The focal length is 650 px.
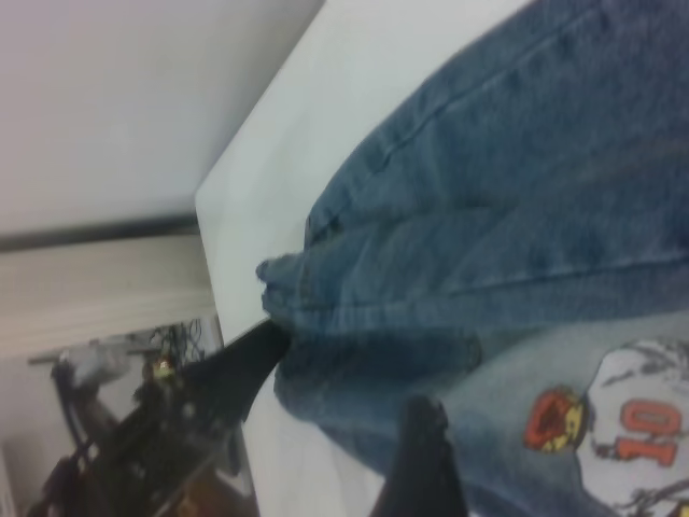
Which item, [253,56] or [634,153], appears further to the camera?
[253,56]

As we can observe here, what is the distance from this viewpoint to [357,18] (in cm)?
36.7

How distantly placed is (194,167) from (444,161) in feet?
1.613

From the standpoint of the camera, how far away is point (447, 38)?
29.0cm

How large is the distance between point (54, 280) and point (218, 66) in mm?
479

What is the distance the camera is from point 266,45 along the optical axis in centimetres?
48.9

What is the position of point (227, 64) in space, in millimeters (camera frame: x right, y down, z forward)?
(-85, -153, 504)

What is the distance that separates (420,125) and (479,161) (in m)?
0.043

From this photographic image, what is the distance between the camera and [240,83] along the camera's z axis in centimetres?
54.6

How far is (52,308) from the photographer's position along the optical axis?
33.37 inches

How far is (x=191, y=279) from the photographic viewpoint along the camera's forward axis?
3.061 ft

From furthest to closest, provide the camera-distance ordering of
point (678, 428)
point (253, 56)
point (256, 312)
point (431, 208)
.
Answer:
point (256, 312)
point (253, 56)
point (431, 208)
point (678, 428)

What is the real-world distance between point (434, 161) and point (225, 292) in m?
0.586

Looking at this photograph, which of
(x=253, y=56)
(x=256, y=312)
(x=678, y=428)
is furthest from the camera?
(x=256, y=312)

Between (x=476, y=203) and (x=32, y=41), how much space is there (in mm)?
303

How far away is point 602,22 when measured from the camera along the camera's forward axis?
20.5 cm

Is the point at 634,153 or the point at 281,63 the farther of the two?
the point at 281,63

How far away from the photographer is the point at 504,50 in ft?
0.811

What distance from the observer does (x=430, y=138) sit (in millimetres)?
305

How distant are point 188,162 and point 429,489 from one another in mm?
667

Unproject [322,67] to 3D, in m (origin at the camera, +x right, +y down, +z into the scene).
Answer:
(-0.010, -0.127, 0.425)

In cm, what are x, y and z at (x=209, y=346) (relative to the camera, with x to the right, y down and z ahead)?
(-29.1, 18.5, 148.0)

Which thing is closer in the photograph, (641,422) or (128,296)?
(641,422)
